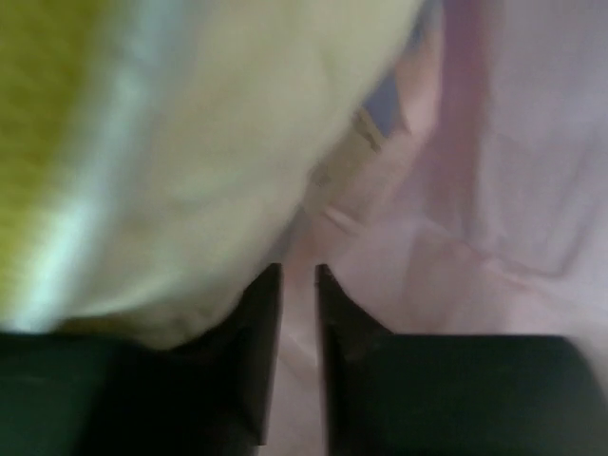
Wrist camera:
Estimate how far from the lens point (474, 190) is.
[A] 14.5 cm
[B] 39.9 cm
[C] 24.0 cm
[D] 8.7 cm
A
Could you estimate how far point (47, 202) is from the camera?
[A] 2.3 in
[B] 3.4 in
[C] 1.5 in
A
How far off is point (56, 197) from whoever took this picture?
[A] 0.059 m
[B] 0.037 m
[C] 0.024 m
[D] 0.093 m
A
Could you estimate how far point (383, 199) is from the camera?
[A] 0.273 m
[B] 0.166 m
B
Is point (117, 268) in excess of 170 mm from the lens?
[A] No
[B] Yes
A
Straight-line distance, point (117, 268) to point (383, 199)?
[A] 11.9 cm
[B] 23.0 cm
A
